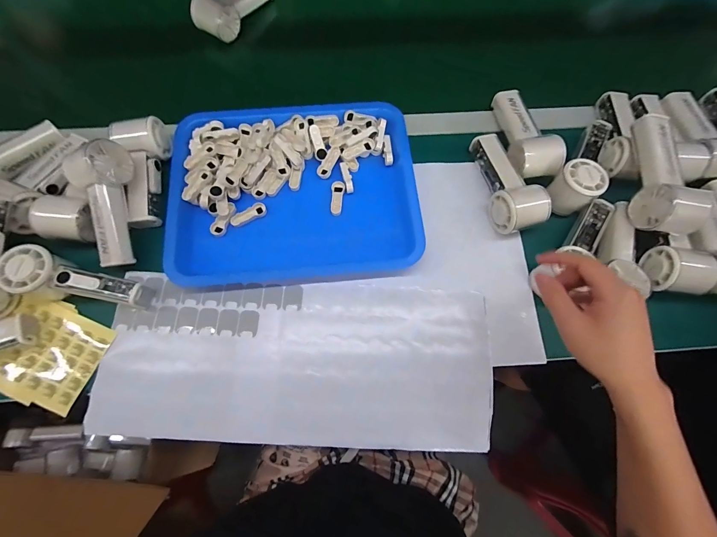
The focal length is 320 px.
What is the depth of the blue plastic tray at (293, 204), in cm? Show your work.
Edges: (168, 193), (418, 195)
Real size ≈ 35.1 cm
Apparent size = sqrt((418 - 168)^2 + (195 - 193)^2) = 250 px
Depth = focal length * real size / apparent size = 320 * 35.1 / 250 = 44.9 cm
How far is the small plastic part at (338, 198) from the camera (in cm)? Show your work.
Edges: (338, 181), (336, 215)
Real size ≈ 4.9 cm
Apparent size = sqrt((338 - 336)^2 + (215 - 181)^2) = 34 px
Depth = focal length * real size / apparent size = 320 * 4.9 / 34 = 46.1 cm
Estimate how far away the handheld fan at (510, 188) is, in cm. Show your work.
Edges: (492, 133), (526, 228)
Real size ≈ 14.0 cm
Apparent size = sqrt((526 - 492)^2 + (228 - 133)^2) = 101 px
Depth = focal length * real size / apparent size = 320 * 14.0 / 101 = 44.4 cm
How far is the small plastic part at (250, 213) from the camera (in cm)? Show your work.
Edges: (230, 224), (266, 206)
Real size ≈ 5.6 cm
Apparent size = sqrt((266 - 230)^2 + (224 - 206)^2) = 40 px
Depth = focal length * real size / apparent size = 320 * 5.6 / 40 = 44.8 cm
